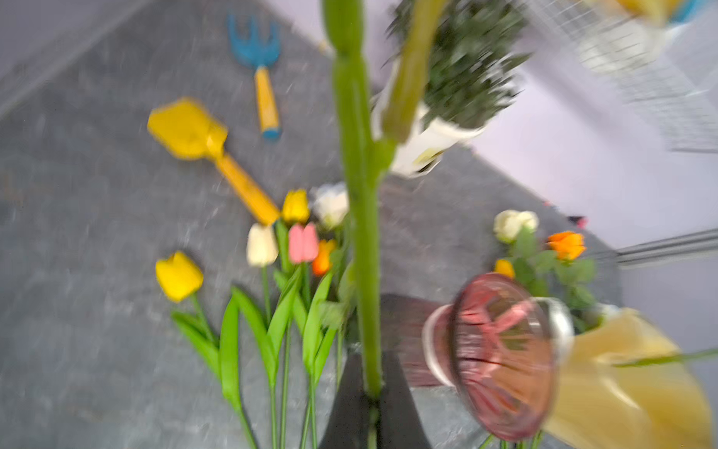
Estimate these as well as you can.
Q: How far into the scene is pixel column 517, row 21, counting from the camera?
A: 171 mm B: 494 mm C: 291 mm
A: C
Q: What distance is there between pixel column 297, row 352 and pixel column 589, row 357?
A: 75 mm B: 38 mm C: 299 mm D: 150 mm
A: C
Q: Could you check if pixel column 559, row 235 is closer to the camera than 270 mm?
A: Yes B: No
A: B
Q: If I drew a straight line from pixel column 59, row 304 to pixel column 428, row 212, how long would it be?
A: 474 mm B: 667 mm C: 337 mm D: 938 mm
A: A
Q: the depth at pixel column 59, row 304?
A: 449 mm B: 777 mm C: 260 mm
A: C
